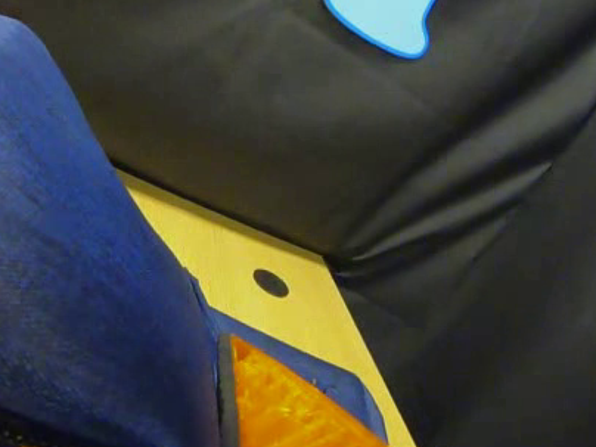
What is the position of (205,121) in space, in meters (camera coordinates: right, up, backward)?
(-0.106, 0.134, -0.535)

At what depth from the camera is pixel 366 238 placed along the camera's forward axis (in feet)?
2.40

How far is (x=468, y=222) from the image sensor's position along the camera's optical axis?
2.617ft

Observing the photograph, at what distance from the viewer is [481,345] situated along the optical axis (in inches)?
34.14

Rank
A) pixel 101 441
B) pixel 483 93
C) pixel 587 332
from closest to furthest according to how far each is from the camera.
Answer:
1. pixel 101 441
2. pixel 483 93
3. pixel 587 332

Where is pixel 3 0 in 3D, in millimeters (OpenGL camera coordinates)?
(-306, 258, -379)

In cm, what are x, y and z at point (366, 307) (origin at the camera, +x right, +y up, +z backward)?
(12.7, -17.5, -85.4)

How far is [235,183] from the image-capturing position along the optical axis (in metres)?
0.60

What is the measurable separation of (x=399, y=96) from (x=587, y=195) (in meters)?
0.48

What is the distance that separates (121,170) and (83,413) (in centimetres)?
53.6

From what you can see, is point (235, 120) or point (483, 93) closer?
point (235, 120)

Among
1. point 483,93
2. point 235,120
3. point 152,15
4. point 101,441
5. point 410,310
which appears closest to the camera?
point 101,441

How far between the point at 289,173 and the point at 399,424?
36.9 centimetres

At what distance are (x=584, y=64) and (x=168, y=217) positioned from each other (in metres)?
0.76

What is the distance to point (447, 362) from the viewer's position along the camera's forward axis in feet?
2.98

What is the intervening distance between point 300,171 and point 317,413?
526 mm

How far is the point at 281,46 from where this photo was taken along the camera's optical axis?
19.70 inches

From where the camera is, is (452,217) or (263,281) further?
(452,217)

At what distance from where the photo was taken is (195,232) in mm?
554

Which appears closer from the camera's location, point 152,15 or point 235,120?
point 152,15

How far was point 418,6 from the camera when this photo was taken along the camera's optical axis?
52.4cm

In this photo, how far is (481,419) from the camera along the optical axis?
0.81m

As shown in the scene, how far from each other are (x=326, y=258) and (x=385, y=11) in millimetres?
422
